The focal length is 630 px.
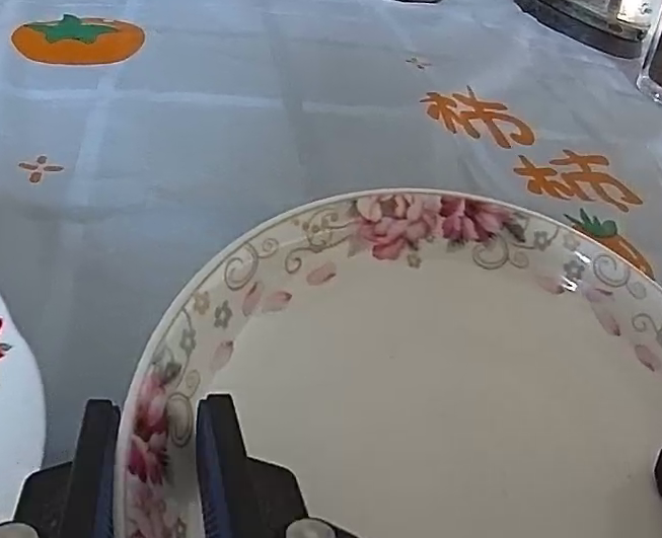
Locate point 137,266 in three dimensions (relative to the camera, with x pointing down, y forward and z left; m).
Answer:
(-0.001, 0.219, 0.070)

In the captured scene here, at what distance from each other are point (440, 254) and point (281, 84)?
0.208 metres

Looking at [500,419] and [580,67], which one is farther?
[580,67]

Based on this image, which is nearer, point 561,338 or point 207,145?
point 561,338

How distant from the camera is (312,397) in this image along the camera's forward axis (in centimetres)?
15.0

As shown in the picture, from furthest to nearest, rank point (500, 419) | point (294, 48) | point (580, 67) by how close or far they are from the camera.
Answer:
point (580, 67) → point (294, 48) → point (500, 419)

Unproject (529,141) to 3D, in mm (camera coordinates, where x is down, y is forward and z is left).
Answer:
(-75, 367, -126)

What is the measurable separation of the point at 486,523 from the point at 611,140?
337 millimetres

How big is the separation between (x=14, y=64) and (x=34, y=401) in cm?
26.9

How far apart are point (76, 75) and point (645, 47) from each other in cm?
57.7

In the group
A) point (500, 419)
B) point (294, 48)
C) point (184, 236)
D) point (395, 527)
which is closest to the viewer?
point (395, 527)

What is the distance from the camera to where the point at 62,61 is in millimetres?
335

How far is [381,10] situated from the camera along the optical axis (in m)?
0.502

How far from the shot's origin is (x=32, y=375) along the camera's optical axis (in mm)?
141

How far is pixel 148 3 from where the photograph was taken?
0.429 m

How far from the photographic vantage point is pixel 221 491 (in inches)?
3.49

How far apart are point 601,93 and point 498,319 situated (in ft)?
1.236

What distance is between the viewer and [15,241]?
0.215m

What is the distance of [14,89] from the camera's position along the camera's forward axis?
301mm

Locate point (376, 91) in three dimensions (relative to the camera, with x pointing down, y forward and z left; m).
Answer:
(-0.106, 0.372, -0.031)

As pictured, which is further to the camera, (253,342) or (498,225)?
(498,225)

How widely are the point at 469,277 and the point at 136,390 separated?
4.28 inches

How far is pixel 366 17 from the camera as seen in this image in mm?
479
